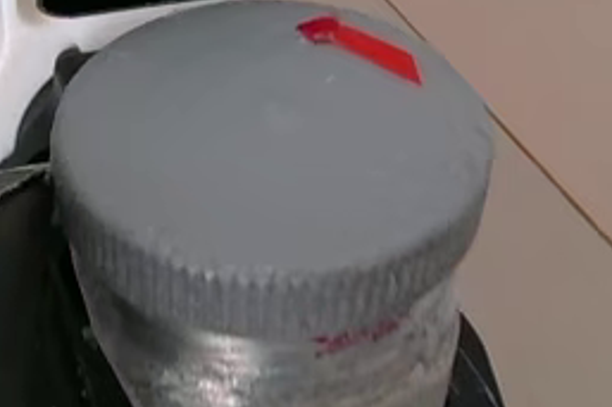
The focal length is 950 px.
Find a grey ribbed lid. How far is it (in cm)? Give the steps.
Location: (263, 186)
Opposite edges: (52, 138), (481, 199)
Size in pixels = √((481 − 52)² + (199 − 138)²) = 433 px
Physical size ≈ 4.5 cm
Distance from the camera = focal length × physical size ÷ size in pixels = 950 × 4.5 ÷ 433 = 9.9 cm
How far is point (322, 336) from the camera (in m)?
0.09
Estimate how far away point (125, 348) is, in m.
0.10
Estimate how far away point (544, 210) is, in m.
0.41
